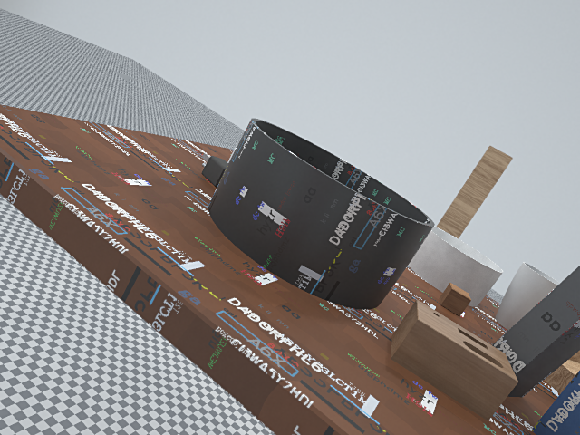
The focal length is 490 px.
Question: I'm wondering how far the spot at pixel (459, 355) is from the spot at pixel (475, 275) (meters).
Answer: about 0.323m

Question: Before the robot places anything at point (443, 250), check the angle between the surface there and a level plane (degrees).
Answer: about 89°

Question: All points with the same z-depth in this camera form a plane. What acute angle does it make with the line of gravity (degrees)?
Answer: about 14°

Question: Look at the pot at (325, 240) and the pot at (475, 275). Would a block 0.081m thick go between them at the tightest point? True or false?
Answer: true

